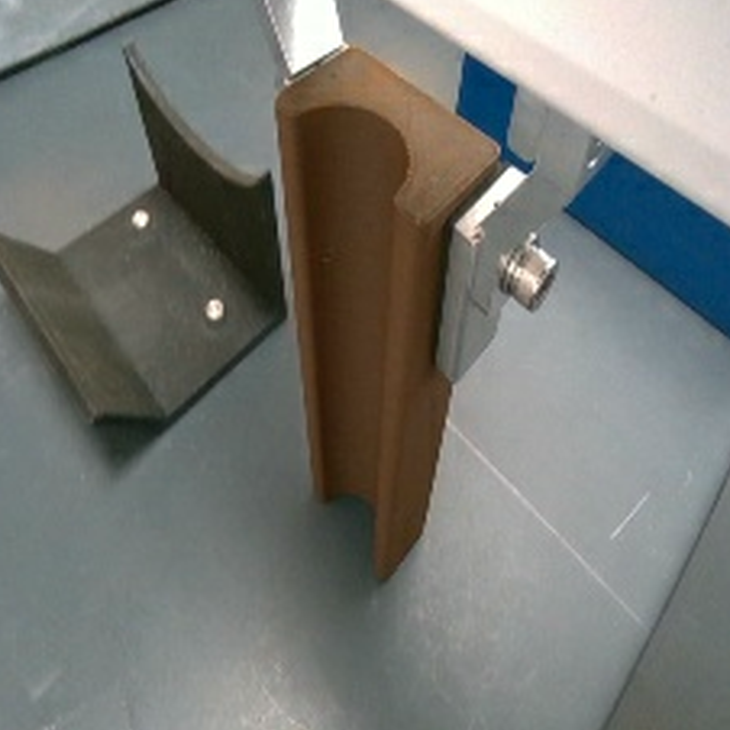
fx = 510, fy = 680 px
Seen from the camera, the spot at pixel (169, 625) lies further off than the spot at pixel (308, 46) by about 0.084 m.
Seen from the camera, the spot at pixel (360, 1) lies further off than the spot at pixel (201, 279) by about 0.168 m.
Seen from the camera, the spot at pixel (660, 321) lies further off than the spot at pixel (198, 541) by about 0.066 m.
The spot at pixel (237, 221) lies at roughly 0.260 m from the camera.
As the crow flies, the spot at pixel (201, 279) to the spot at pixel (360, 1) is 0.282 m.
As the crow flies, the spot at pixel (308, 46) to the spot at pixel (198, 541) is 0.166 m.
